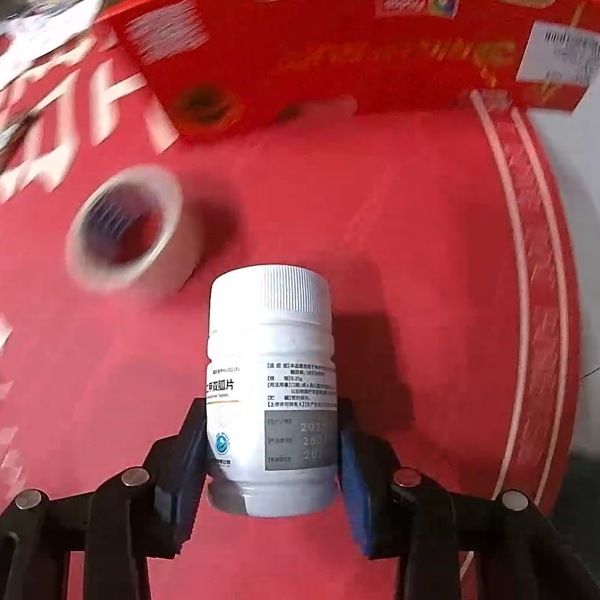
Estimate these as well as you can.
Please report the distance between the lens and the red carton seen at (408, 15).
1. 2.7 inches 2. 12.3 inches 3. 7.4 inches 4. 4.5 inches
4
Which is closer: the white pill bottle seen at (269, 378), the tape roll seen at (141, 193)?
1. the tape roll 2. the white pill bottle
2
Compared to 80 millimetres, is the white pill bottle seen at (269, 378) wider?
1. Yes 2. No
2
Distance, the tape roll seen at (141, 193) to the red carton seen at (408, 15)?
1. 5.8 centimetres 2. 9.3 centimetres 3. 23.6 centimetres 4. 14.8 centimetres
4
